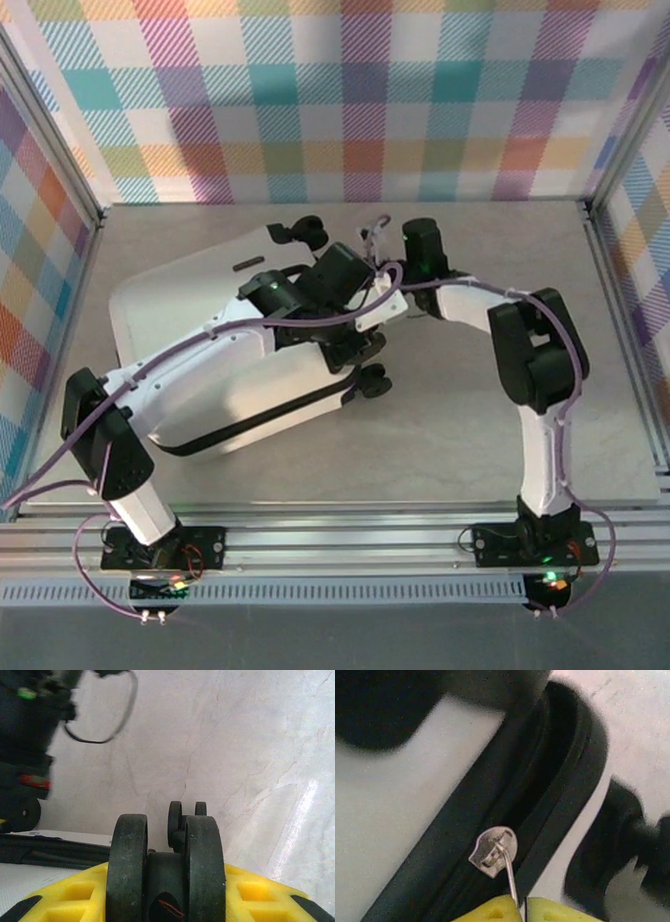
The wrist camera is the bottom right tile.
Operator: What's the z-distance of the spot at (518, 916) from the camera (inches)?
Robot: 3.1in.
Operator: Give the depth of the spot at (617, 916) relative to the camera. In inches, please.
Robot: 8.1in.
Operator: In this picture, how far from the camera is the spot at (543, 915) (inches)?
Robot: 3.1in.
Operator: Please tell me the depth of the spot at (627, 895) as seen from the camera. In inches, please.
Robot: 8.2in.
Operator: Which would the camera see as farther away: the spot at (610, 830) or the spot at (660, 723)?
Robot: The spot at (660, 723).
